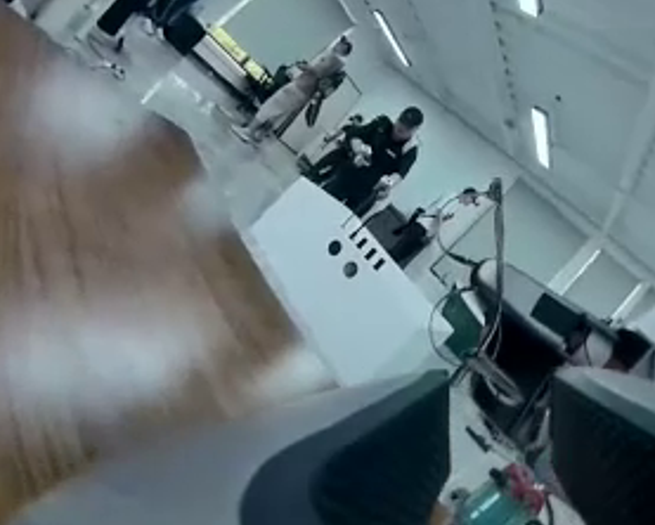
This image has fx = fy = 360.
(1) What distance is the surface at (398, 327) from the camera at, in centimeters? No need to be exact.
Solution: 215cm, roughly.
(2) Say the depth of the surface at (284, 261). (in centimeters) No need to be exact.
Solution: It's about 268cm away.
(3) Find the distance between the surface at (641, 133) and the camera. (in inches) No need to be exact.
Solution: Around 74in.
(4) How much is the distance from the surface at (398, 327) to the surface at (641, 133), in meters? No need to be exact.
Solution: Roughly 2.36m.
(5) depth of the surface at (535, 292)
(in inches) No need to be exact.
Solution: Roughly 8in from the viewpoint.
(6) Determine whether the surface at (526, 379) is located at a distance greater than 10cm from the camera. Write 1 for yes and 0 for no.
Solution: 1
